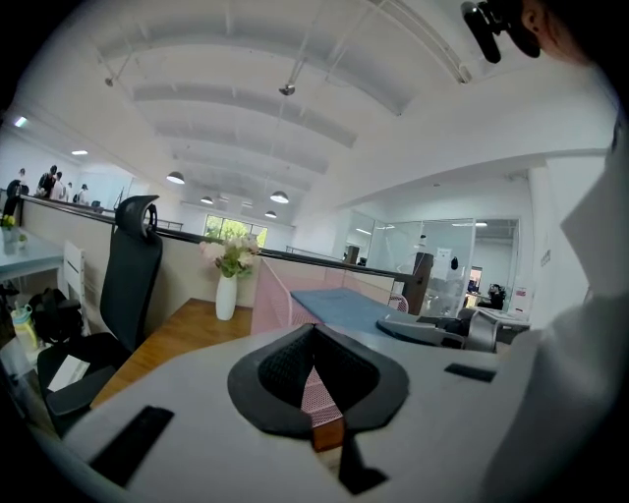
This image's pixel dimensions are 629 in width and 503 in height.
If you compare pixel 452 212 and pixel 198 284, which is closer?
pixel 198 284

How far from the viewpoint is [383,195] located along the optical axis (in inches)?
90.73

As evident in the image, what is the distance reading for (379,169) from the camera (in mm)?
2157

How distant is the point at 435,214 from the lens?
2.84m

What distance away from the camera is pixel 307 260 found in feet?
2.58

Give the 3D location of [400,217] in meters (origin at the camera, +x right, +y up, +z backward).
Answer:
(2.364, 0.950, -3.789)

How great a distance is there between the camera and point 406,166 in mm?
1661

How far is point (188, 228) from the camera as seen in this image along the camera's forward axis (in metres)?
4.60

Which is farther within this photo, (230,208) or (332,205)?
(230,208)

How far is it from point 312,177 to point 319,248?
7.809 feet

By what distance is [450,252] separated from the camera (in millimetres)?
2477

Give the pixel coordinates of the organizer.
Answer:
(270, 300)

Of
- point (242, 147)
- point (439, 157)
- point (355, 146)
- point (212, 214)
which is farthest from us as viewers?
point (212, 214)

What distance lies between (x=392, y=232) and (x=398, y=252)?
68.8 centimetres

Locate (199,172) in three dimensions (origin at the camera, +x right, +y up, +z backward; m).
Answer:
(-4.185, 2.828, -4.117)

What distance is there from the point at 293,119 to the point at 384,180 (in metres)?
2.39

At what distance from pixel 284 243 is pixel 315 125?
4086mm

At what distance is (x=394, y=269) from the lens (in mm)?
3811
